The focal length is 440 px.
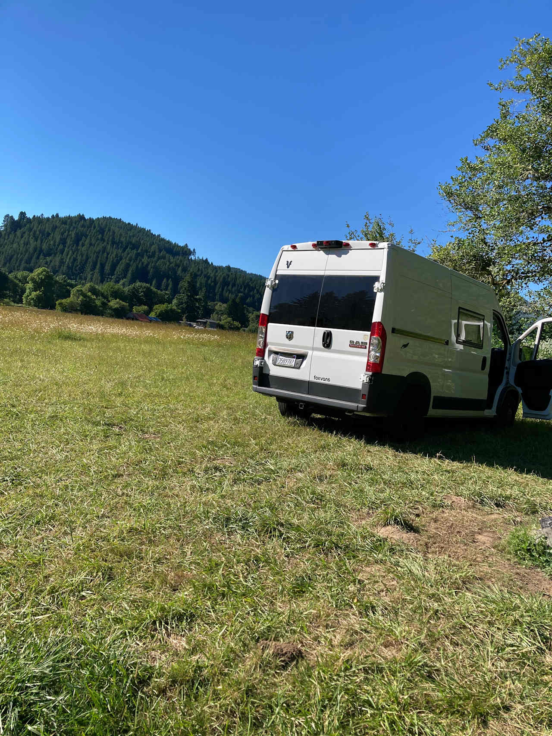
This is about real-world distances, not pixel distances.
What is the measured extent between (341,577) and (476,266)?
16.9 m

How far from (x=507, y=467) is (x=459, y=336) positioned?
2.41 metres

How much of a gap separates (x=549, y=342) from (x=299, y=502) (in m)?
11.5

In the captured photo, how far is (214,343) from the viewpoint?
2225cm

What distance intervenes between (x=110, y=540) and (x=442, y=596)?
2072 millimetres

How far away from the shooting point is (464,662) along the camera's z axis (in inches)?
78.4

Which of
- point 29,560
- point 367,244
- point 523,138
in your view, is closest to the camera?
point 29,560

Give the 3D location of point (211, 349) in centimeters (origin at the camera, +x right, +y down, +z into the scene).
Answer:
(-287, -83, 1966)

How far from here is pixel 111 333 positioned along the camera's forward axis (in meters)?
21.8

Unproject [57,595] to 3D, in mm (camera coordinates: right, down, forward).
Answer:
(-1144, 1190, 2307)

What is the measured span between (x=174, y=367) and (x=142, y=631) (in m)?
11.0

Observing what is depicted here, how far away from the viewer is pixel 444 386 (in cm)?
704

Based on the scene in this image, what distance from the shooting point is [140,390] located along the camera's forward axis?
859 centimetres

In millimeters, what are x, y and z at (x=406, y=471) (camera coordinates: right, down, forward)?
(1462, 1160, 4945)

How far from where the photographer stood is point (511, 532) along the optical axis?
3471 mm

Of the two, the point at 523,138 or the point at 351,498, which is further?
the point at 523,138

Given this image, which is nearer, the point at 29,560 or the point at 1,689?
the point at 1,689

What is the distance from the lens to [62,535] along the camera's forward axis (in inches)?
116

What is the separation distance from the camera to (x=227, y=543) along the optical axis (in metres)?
2.97

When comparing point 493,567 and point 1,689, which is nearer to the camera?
point 1,689

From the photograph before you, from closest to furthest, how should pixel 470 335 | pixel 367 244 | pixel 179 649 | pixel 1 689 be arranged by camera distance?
pixel 1 689 → pixel 179 649 → pixel 367 244 → pixel 470 335

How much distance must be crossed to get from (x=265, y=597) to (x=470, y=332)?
21.1ft

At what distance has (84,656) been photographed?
74.0 inches
